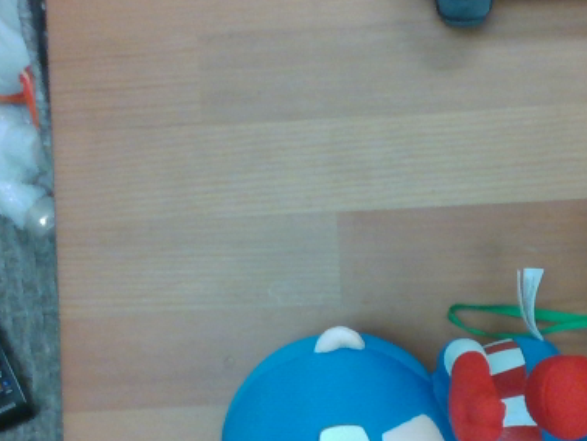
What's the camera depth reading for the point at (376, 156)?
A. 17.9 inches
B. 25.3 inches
A

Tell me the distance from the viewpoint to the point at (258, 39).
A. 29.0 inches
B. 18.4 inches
B

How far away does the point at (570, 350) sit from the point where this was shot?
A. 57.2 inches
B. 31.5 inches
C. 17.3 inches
C

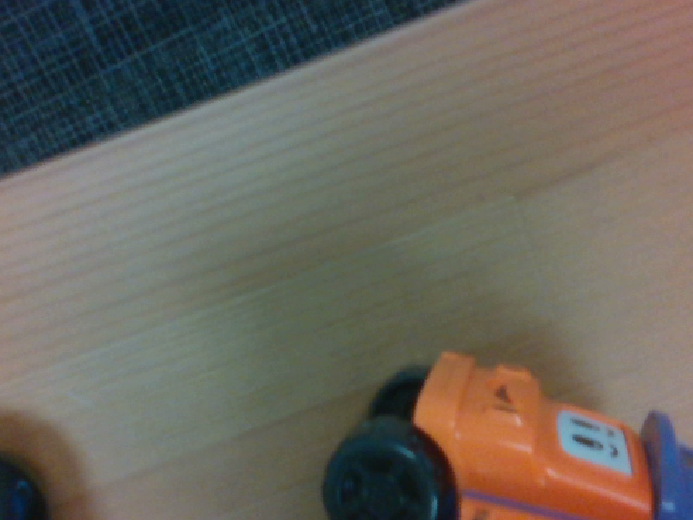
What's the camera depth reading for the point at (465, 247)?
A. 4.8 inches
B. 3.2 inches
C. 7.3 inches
C

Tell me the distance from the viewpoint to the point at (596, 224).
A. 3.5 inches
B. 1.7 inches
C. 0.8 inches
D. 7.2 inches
D

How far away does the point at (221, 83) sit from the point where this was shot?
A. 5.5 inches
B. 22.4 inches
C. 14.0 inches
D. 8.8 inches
B

